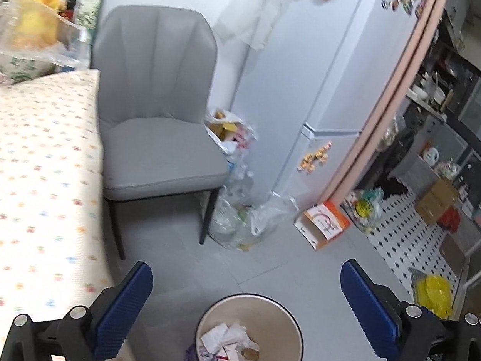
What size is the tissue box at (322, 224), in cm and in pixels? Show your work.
Physical span ≈ 21.3 cm
Opposite edges: (309, 208), (334, 238)
Span in the image = √((334 − 309)² + (238 − 208)²) = 39 px
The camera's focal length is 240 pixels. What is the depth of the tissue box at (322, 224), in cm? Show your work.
Distance = focal length × physical span / span in the image = 240 × 21.3 / 39 = 131.1 cm
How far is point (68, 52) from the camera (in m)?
0.29
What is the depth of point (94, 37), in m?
0.56
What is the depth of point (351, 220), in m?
1.50
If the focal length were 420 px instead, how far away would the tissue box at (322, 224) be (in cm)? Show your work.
Distance = focal length × physical span / span in the image = 420 × 21.3 / 39 = 229.4 cm
